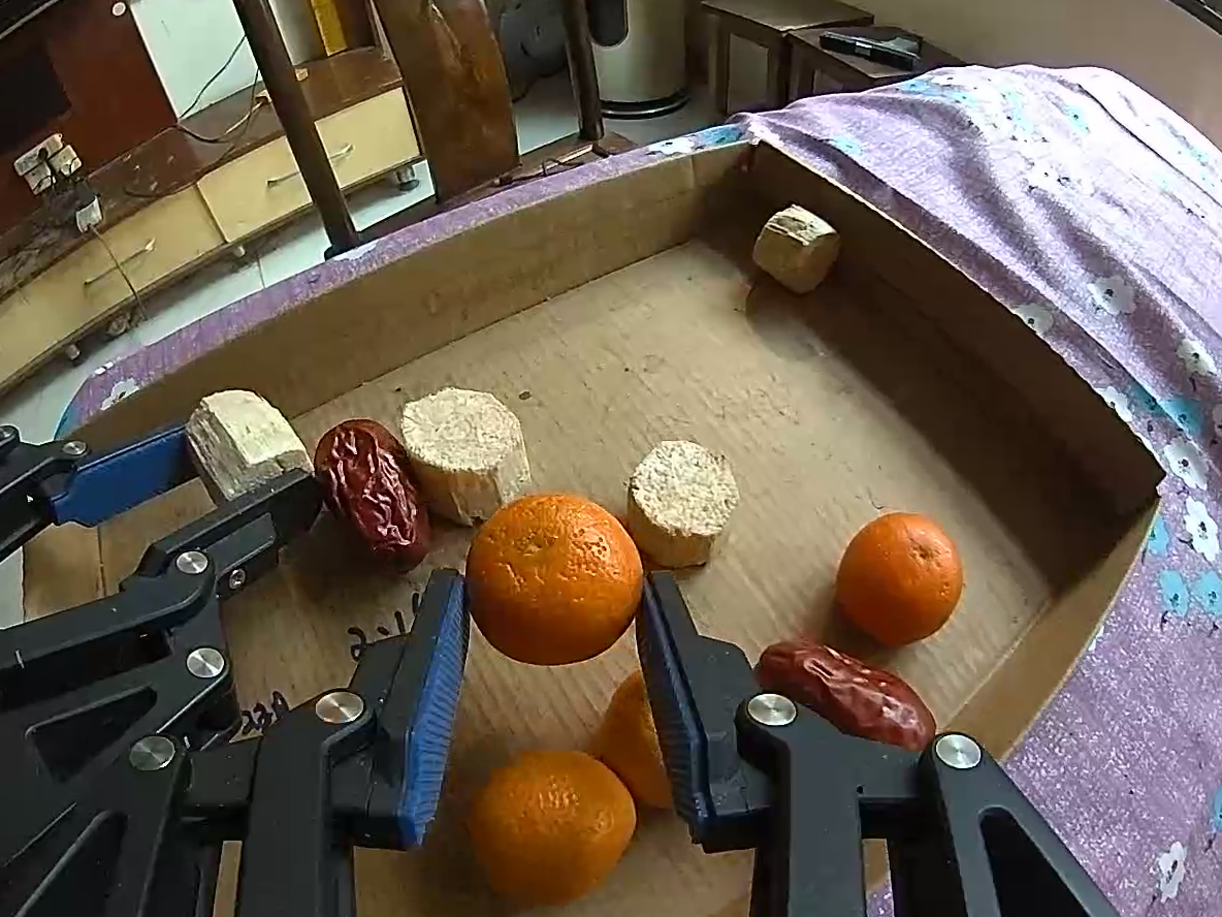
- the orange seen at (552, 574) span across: 3.2 cm
